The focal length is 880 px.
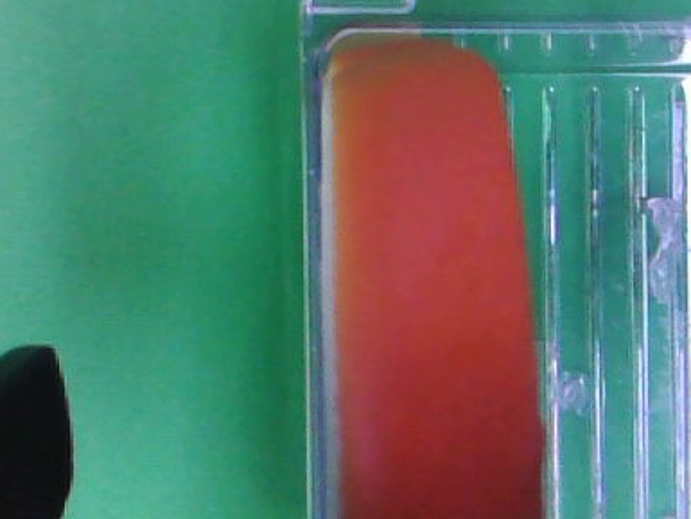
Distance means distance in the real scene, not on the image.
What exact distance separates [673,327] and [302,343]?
9.3cm

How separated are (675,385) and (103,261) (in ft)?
0.47

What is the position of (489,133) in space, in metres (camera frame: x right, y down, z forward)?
(0.015, -0.013, 0.088)

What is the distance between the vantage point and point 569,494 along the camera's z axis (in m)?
0.22

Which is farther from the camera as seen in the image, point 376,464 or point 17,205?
point 17,205

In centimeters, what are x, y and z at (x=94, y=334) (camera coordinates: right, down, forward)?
(-5.7, 1.7, 21.0)

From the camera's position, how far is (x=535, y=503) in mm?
84

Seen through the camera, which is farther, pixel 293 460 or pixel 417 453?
pixel 293 460

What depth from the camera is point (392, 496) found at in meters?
0.08

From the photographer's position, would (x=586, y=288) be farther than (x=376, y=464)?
Yes

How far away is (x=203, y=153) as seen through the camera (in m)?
0.21

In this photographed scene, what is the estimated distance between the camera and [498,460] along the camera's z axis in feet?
0.28

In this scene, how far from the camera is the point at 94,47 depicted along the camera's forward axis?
0.666 feet

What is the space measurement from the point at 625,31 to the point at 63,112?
5.29 inches

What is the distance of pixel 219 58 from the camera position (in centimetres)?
20.6

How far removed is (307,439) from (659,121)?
0.12 m

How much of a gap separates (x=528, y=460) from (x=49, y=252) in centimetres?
15.1

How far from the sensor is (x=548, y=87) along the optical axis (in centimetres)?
21.2

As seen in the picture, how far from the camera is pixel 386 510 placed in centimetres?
8.5

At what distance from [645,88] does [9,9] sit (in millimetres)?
151

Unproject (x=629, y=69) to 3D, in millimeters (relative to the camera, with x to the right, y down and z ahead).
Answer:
(70, -47, 213)
